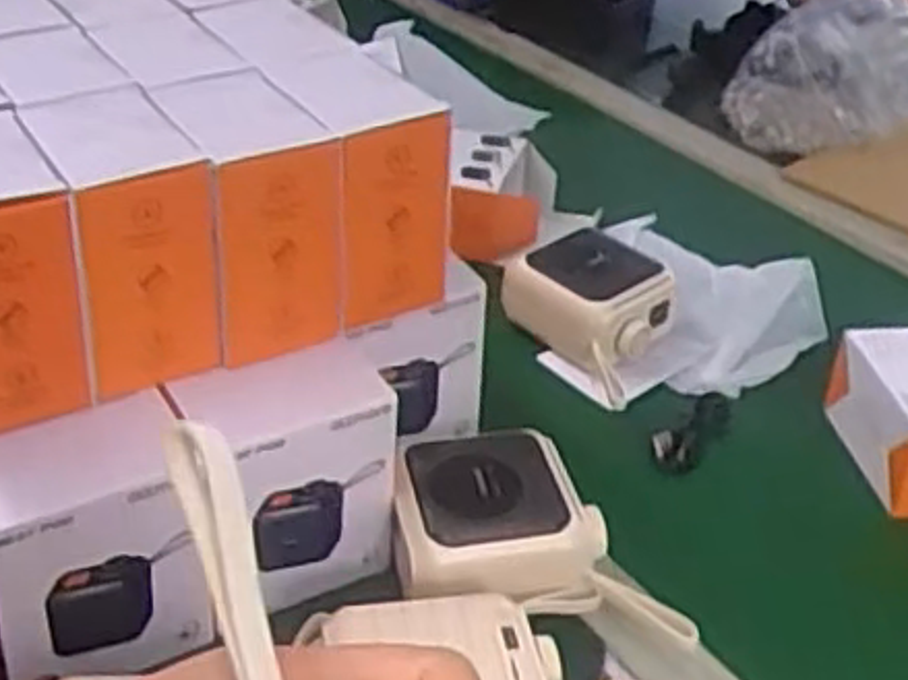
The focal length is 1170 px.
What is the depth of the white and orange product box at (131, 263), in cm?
56.4
